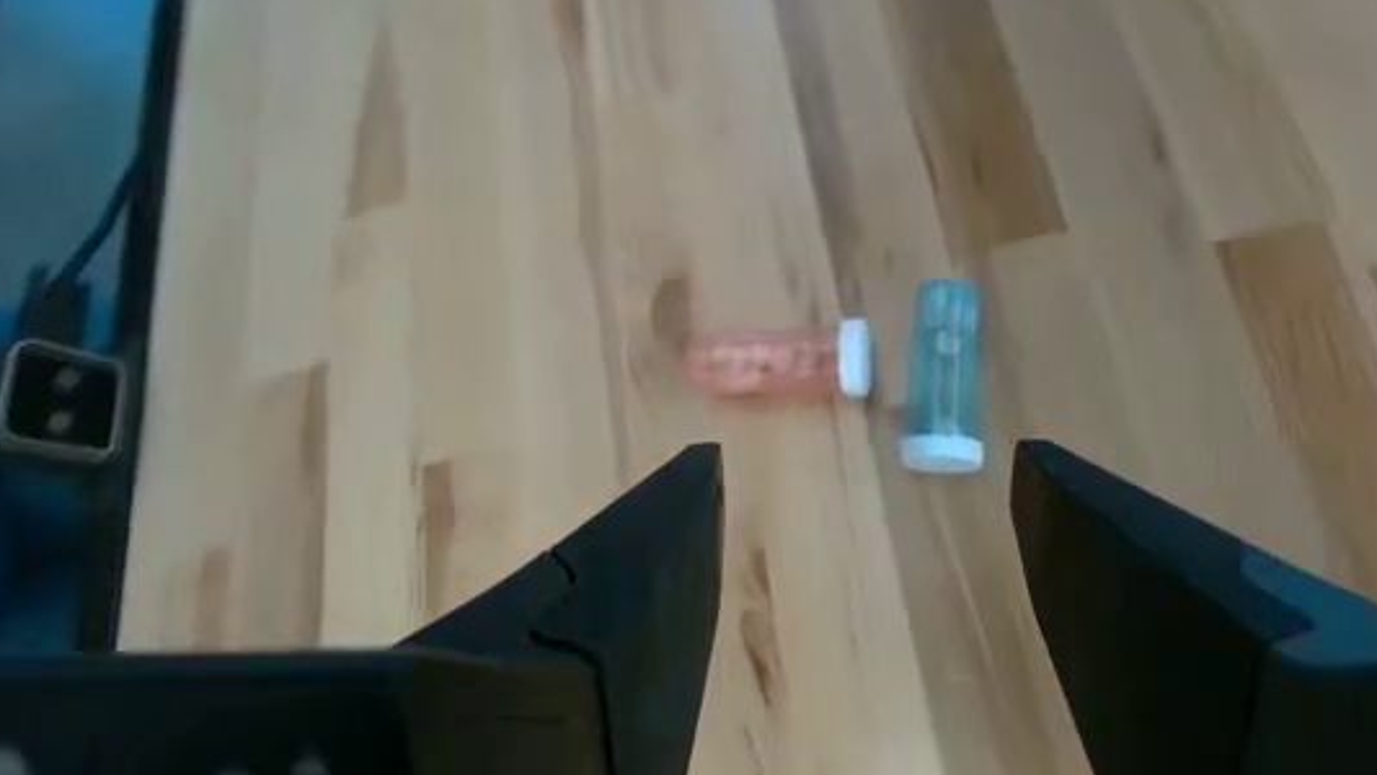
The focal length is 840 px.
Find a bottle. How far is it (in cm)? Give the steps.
Pixel: (941, 373)
Edges: (908, 377), (983, 377)
Size in pixels = 983 − 908 = 75 px
Physical size ≈ 2.6 cm
Depth = focal length × physical size / size in pixels = 840 × 2.6 / 75 = 29.1 cm
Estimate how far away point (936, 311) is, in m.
0.289
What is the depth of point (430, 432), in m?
0.334
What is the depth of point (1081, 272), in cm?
29.8
